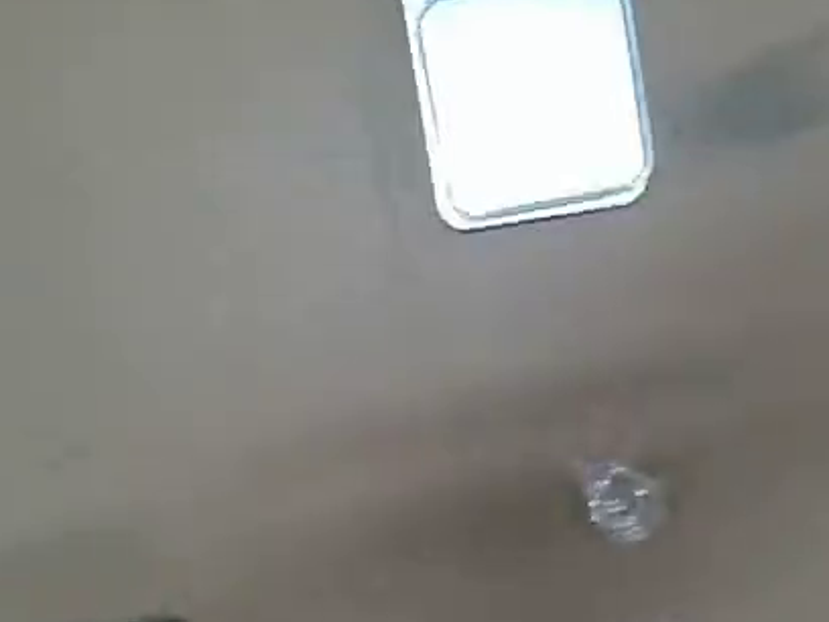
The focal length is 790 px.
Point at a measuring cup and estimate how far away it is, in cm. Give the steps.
Pixel: (622, 499)
Opposite edges: (624, 464), (624, 543)
Size in pixels = 543 - 464 = 79 px
True size ≈ 6.3 cm
Distance from the camera = focal length × true size / size in pixels = 790 × 6.3 / 79 = 63.0 cm
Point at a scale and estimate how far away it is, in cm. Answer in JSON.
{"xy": [527, 80], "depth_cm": 52.1}
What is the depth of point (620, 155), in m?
0.529
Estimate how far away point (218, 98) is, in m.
0.541
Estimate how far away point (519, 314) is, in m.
0.577
